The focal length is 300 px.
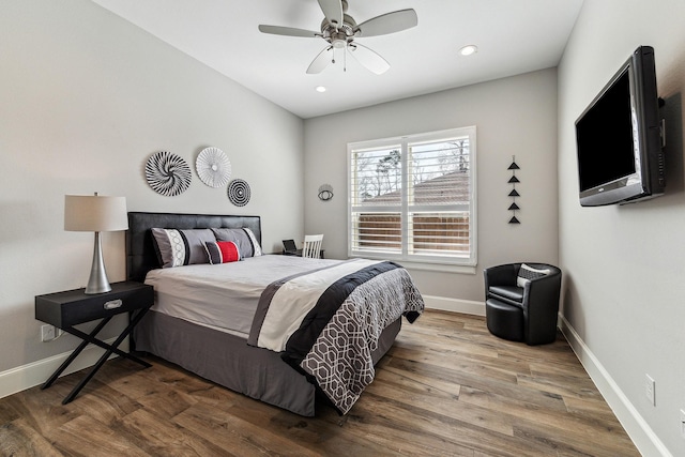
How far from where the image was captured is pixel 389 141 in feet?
14.0

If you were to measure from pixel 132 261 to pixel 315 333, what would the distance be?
1963 mm

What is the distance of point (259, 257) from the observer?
134 inches

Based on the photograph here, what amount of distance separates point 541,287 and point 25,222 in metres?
4.18

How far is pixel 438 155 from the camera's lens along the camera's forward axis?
395cm

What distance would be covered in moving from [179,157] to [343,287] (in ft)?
7.74

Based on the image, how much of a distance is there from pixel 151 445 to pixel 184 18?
3161 millimetres

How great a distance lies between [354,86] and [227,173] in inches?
76.8

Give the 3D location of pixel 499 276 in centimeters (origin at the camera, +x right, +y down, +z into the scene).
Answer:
(176, 54, 332)

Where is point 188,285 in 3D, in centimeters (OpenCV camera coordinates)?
(-119, 44, 228)

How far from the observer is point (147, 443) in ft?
5.16

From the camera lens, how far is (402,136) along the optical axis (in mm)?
4164

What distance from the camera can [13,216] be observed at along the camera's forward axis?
202 cm

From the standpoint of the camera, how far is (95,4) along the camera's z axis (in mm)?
2428

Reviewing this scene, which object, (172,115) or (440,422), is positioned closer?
(440,422)

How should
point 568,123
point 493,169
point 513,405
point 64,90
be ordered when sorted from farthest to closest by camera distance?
point 493,169 > point 568,123 > point 64,90 > point 513,405

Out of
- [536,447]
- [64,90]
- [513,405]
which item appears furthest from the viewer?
[64,90]

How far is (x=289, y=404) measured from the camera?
184 centimetres

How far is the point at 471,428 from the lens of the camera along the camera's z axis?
5.53ft

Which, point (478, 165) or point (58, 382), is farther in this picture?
point (478, 165)

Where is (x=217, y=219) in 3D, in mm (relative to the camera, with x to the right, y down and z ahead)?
(-1452, -100, 3439)

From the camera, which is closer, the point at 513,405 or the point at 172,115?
the point at 513,405

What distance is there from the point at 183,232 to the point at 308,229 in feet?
7.66
